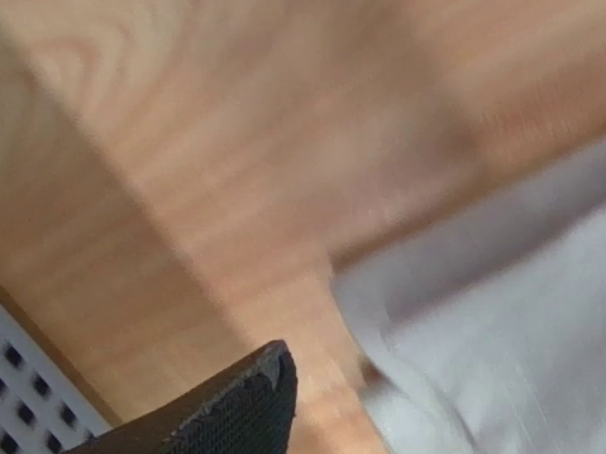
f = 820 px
What's the range from the camera to pixel [364, 92]? Its depth is about 20cm.
At what distance from the camera does pixel [237, 283] appear? It's 23cm away.
Pixel [346, 417] vs pixel [568, 256]: how much deeper into the scene is the first? Pixel [346, 417] sits 4cm further back.
